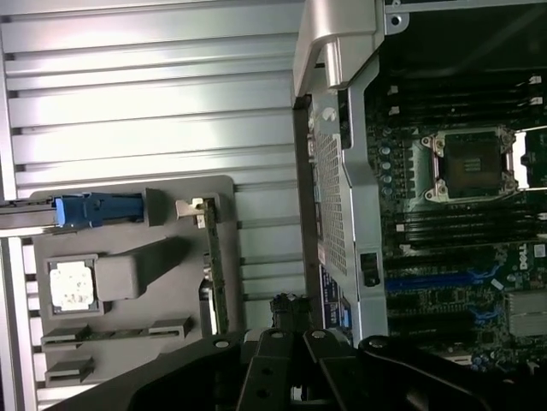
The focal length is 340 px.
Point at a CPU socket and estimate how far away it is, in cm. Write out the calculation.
Location: (472, 158)
Endpoints: (433, 168), (512, 162)
Size in the image = √((512 - 433)² + (168 - 162)²) = 79 px
Real size ≈ 8.2 cm
Distance = focal length · real size / size in the image = 340 · 8.2 / 79 = 35.3 cm
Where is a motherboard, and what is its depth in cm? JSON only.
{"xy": [456, 145], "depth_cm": 34.5}
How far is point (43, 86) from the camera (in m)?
0.363
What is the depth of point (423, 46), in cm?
27.3
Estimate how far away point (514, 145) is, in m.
0.339
